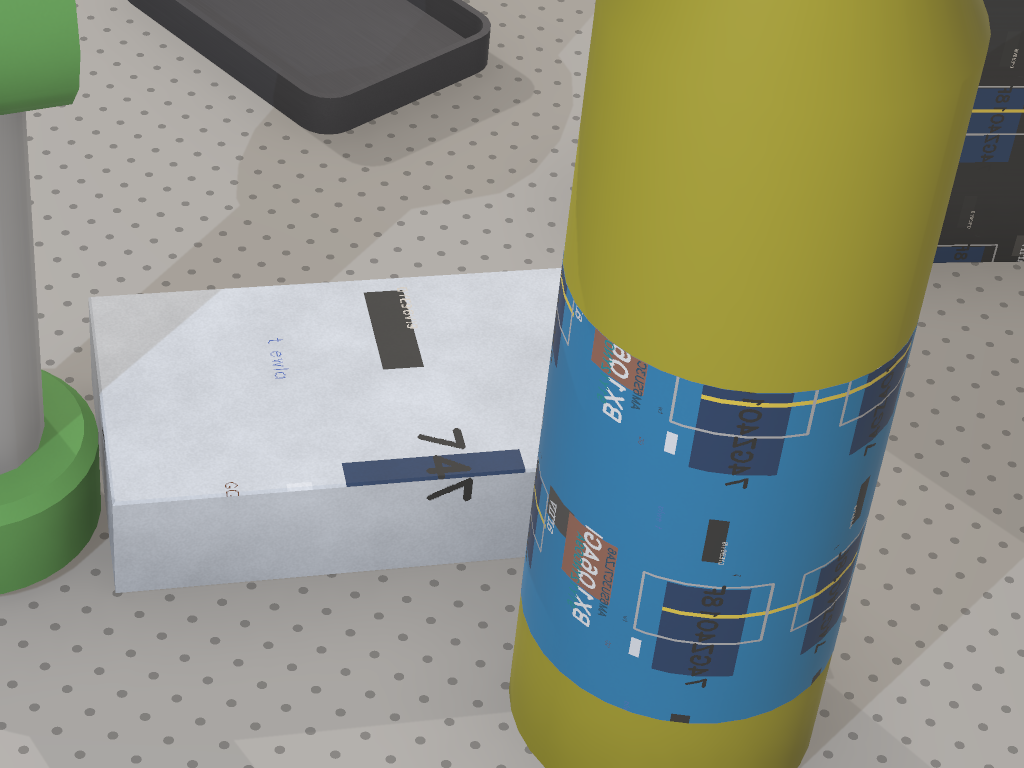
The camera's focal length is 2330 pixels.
How much is the distance from the box located at x=320, y=425 to pixel x=677, y=163?
0.22 m
Find the distance between pixel x=739, y=604 and the camera.
0.58 m
Depth of the box located at x=320, y=425 from the viewer?
0.69 m
What's the z-distance of pixel x=677, y=163 from the camera?
0.50 m
